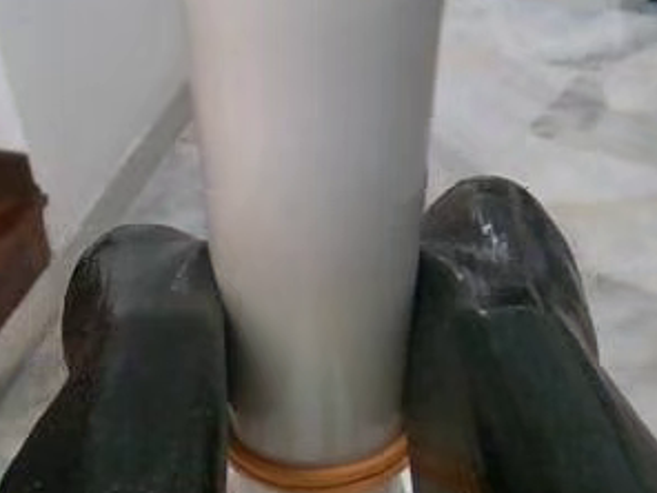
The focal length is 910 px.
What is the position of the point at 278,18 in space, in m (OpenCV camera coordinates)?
(-0.004, -0.017, 0.066)

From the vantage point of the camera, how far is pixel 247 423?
3.69 inches

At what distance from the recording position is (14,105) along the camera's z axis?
3.359 ft

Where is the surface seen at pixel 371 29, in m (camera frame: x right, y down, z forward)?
(0.003, -0.016, 0.067)

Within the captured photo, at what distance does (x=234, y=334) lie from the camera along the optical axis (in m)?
0.09

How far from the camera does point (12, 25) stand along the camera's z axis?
3.252ft

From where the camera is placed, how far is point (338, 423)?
93 millimetres

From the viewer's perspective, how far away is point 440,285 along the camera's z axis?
90 mm

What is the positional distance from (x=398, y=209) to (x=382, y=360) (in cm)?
1.7

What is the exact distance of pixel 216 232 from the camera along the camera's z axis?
0.276ft

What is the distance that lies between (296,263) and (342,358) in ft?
0.04

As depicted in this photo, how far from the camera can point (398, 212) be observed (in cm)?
8.2

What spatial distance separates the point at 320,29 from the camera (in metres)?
0.07

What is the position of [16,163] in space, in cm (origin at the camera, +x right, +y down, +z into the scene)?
(-37.8, -10.1, 106.9)
